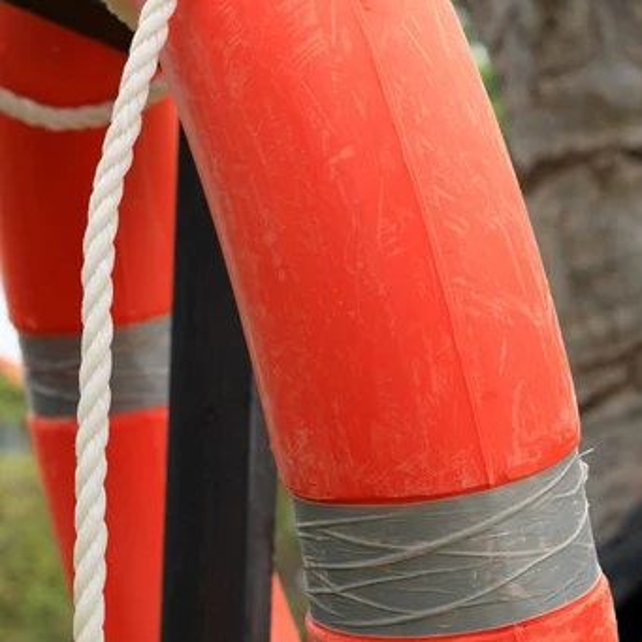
What's the actual width across the gray duct tape at <450, 560>?
1. 25 mm 2. 7 mm 3. 49 mm 4. 13 mm
Answer: 3.
What is the longest measurement of the gray duct tape at <450, 560>?
1. 207 mm 2. 56 mm 3. 107 mm 4. 398 mm
Answer: 3.
